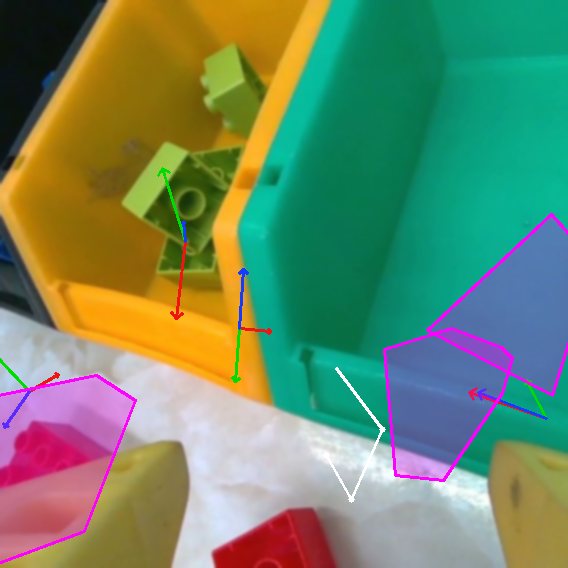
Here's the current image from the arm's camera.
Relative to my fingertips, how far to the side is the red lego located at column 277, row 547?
0.8 inches to the left
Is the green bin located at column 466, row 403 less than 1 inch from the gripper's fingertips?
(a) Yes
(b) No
b
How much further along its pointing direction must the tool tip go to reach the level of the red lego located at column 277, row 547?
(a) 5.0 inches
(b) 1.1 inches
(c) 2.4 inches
b
